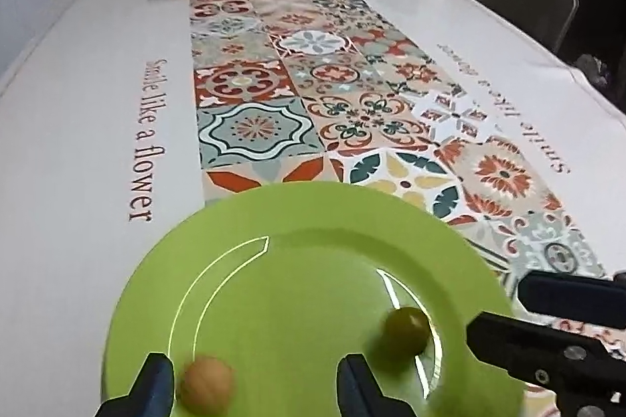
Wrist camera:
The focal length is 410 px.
### can you tell me if the brown round fruit at pixel (205,389) is down or up from the green plate at pixel (280,280) in the picture?
a) up b) down
b

### Would you say the brown round fruit at pixel (205,389) is narrower than 40 mm?
a) Yes b) No
a

### Right or left? Which way must the brown round fruit at pixel (205,389) be moved for it to appear horizontally centred in the photo?
a) left b) right
b

